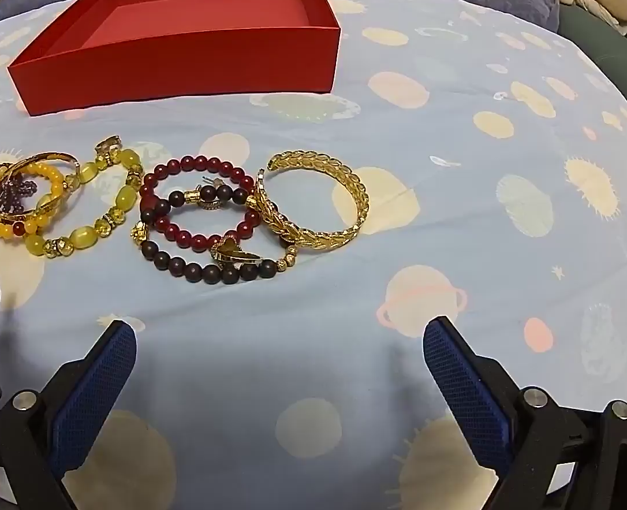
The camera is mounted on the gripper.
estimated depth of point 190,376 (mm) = 130
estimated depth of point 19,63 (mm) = 159
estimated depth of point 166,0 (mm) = 327
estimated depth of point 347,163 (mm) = 198
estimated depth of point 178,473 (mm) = 109
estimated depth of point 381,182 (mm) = 193
